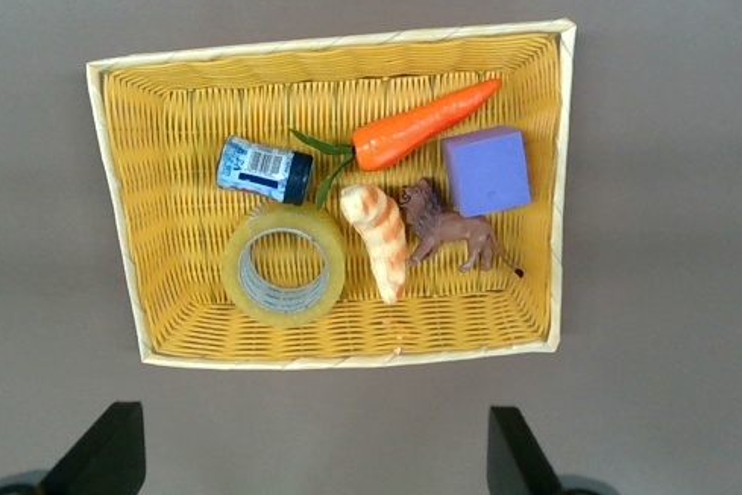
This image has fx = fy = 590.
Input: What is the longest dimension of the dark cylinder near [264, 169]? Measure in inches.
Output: 3.1
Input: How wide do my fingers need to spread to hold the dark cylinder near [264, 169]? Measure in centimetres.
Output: 4.2
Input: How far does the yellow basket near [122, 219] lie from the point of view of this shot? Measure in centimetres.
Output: 50.3
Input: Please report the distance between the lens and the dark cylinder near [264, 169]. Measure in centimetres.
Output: 50.4
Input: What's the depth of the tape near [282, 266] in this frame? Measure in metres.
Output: 0.575
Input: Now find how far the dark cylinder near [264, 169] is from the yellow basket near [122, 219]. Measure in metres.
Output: 0.130
